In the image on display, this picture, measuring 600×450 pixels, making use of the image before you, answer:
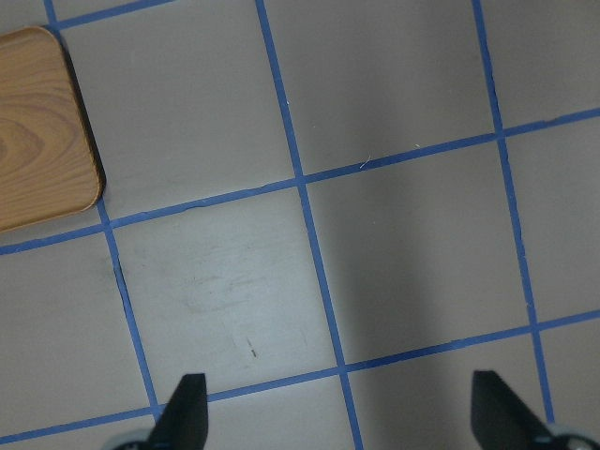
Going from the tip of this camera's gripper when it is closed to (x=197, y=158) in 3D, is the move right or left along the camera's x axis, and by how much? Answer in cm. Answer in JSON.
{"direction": "left", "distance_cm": 13.9}

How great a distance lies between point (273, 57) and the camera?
1.659ft

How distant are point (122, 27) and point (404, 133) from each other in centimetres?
35.2

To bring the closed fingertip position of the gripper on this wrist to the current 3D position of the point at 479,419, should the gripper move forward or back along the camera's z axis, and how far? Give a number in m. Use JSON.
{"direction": "back", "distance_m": 0.021}

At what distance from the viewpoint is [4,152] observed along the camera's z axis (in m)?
0.517

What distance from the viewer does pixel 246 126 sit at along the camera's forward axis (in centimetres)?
51.3

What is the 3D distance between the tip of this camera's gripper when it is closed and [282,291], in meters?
0.373

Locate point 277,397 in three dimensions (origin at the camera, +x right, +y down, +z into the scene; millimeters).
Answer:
(-34, 218, 544)

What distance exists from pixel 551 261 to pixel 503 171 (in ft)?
0.409

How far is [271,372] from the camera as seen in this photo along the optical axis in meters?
0.541

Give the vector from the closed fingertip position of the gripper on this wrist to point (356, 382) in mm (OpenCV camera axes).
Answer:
(54, 140, 380)

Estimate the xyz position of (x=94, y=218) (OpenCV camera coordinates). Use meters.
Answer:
(-0.254, -0.006, 0.525)

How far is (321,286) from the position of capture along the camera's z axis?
530mm

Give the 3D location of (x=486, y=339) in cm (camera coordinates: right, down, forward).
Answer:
(22.4, 14.2, 53.3)

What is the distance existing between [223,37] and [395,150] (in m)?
0.240

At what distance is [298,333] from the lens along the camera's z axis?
536mm

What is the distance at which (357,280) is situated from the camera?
0.528m

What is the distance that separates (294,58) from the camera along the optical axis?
505 mm

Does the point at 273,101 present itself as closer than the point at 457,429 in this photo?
Yes

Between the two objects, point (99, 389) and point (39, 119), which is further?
point (99, 389)

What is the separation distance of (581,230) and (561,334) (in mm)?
130

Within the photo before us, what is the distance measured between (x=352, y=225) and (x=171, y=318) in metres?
0.251

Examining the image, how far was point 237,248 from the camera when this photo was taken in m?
0.527

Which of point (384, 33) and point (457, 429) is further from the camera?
point (457, 429)

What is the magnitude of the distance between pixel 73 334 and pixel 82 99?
287 mm
